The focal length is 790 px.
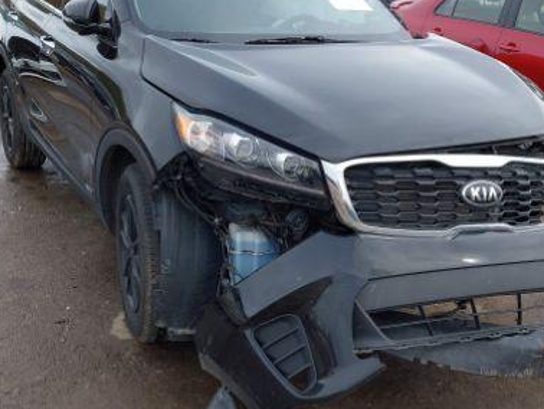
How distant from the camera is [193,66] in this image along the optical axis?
306 cm

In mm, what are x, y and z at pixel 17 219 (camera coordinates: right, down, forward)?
(-1617, 95, 5034)

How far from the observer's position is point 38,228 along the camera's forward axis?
4.89 meters

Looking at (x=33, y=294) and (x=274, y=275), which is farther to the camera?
(x=33, y=294)

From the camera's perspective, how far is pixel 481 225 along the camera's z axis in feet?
9.04

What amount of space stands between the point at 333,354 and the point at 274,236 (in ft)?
1.62

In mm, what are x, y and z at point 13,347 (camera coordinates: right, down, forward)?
(-1124, 622, 3469)

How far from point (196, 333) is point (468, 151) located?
1.18m

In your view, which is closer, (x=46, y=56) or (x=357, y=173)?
(x=357, y=173)

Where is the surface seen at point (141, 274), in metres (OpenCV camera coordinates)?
(-0.52, 0.28, 3.18)

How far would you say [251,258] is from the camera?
279 cm

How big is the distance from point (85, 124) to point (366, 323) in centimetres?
200

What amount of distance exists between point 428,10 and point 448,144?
5.21 m

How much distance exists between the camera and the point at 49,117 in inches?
183

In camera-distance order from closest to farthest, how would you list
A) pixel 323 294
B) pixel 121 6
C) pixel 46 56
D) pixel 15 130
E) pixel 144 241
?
pixel 323 294, pixel 144 241, pixel 121 6, pixel 46 56, pixel 15 130

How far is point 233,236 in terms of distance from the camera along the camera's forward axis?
2811 millimetres

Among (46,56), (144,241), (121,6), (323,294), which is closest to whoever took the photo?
(323,294)

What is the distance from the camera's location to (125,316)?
138 inches

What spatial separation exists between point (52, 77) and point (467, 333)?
284 centimetres

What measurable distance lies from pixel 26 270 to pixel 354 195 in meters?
2.32

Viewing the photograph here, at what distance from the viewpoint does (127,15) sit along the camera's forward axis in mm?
3621

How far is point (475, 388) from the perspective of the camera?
10.7ft

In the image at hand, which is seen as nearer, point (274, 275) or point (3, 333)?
point (274, 275)
